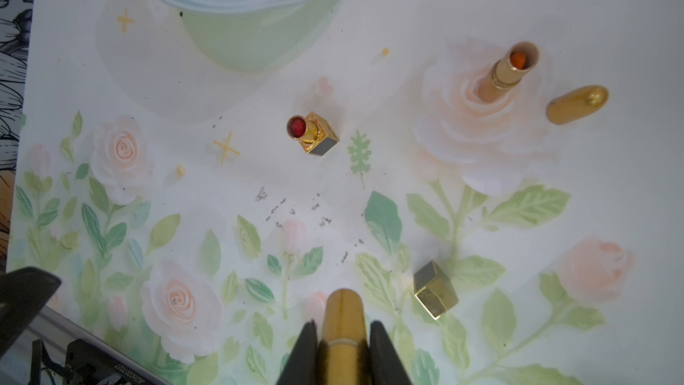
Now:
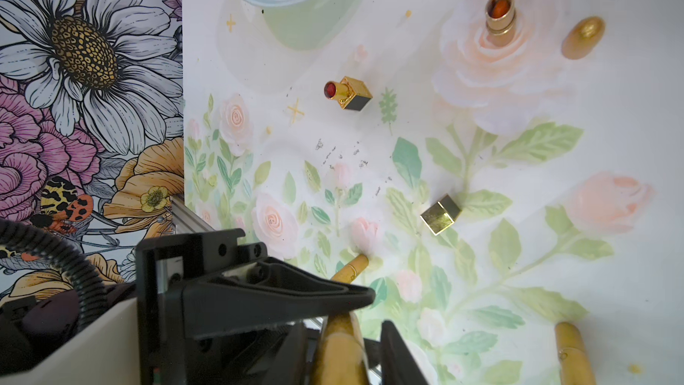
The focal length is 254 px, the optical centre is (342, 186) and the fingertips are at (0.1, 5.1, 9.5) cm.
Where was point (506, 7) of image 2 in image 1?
[526, 60]
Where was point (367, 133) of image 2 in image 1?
[331, 183]
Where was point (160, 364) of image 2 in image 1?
out of view
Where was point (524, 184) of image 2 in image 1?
[516, 250]
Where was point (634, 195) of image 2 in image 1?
[619, 261]
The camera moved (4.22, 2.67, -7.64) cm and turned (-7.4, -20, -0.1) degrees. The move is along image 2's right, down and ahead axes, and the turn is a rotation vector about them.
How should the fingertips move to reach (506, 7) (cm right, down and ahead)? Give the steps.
Same point in image 1: (526, 60)
Lens distortion: small
With the camera's turn undone = (526, 60) rotated by (7.4, 20, 0.1) degrees = (755, -59)
Shift in x = 755 - 506 = 249 px
Pixels from centre = 755 - 342 = 413 px
Depth = (focal length × move right - pixels from centre × move ahead) / shift = (254 × 4.22 - 413 × (-7.64)) / 249 = (1071.88 - (-3155.32)) / 249 = 4227.2 / 249 = 17.0 cm
Right of the camera ≈ 11.0 cm
Down from the camera ≈ -11.2 cm
Offset = (right, down, depth) - fingertips = (11.0, -11.2, 17.0) - (0.1, 5.1, 9.5) = (10.9, -16.3, 7.5) cm
Between the fingers? no
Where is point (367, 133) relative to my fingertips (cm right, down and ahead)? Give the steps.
Same point in image 1: (331, 183)
Lens distortion: small
With the camera's turn undone = (331, 183) rotated by (7.4, 20, 0.1) degrees = (423, 149)
Shift in x = 423 - 367 = 56 px
Pixels from centre = 423 - 342 = 81 px
Depth = (focal length × move right - pixels from centre × move ahead) / shift = (254 × 4.22 - 81 × (-7.64)) / 56 = (1071.88 - (-618.84)) / 56 = 1690.72 / 56 = 30.2 cm
Right of the camera ≈ 3.0 cm
Down from the camera ≈ -5.9 cm
Offset = (right, down, depth) - fingertips = (3.0, -5.9, 30.2) - (0.1, 5.1, 9.5) = (2.9, -11.0, 20.7) cm
Between the fingers? no
